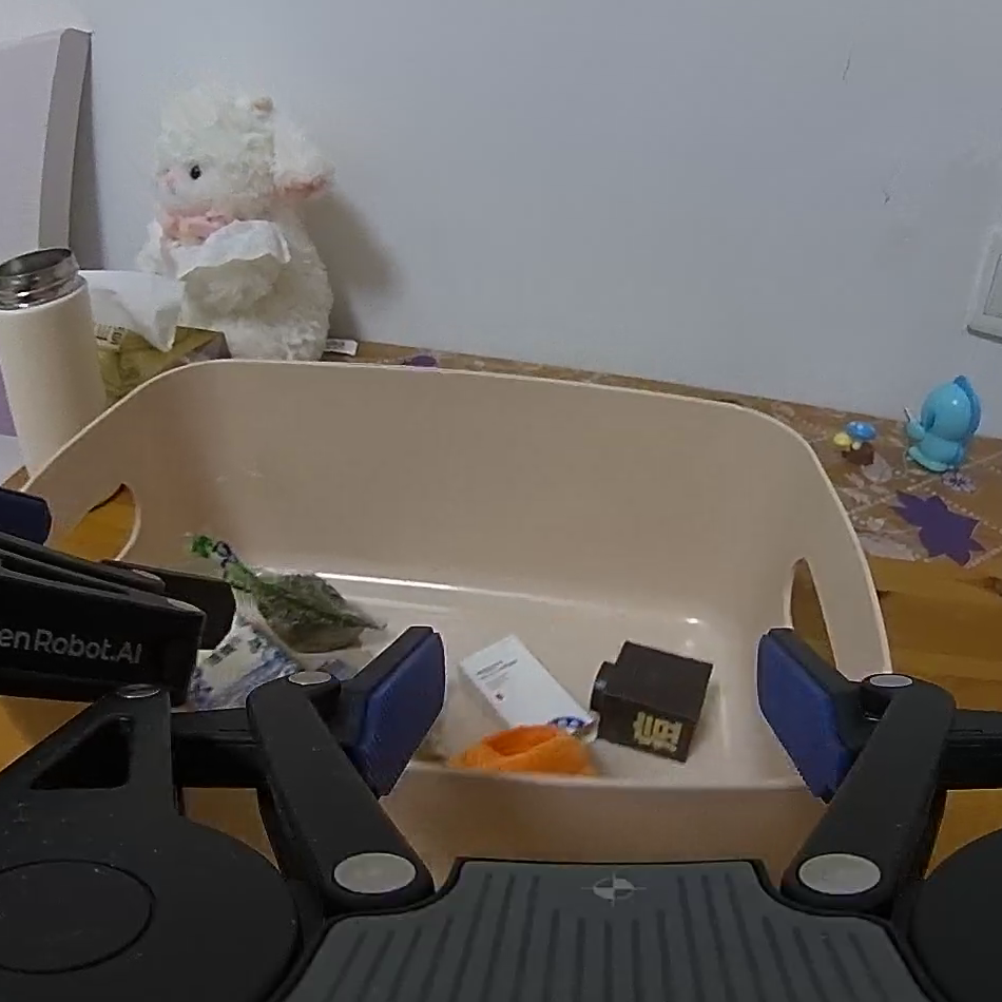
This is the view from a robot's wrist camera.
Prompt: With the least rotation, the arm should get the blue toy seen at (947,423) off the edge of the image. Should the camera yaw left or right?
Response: left

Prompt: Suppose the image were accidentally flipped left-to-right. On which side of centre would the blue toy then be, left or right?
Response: left

